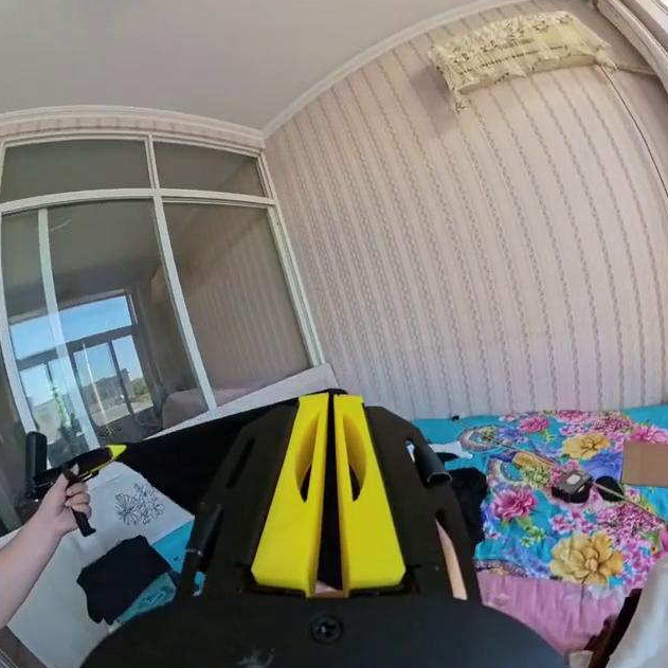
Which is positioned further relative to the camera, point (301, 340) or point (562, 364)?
point (301, 340)

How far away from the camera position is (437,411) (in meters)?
1.749

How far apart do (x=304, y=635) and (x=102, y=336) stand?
1703 millimetres

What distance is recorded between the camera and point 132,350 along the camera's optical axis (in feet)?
4.459

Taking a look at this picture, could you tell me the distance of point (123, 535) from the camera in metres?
0.890

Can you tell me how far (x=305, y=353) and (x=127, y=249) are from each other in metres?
1.387

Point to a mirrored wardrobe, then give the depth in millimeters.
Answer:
(72,321), 1150 millimeters

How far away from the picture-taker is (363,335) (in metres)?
2.000

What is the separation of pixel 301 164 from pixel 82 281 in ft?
5.349

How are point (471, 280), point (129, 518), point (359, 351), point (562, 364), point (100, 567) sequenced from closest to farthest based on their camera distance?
point (100, 567) → point (129, 518) → point (562, 364) → point (471, 280) → point (359, 351)

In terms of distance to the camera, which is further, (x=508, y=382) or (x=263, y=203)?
(x=263, y=203)

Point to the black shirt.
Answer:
(178, 465)

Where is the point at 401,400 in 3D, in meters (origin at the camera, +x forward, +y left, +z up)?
(1.900, -0.453, -0.431)

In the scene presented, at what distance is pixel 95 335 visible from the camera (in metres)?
1.229

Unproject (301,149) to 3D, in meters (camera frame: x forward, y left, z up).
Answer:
(2.021, 0.231, 1.380)

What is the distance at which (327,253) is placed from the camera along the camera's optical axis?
2.063 m

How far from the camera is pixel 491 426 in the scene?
136.2 cm

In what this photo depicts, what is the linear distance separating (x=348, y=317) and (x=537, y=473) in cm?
148.5

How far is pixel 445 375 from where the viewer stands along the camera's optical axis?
168.4 cm
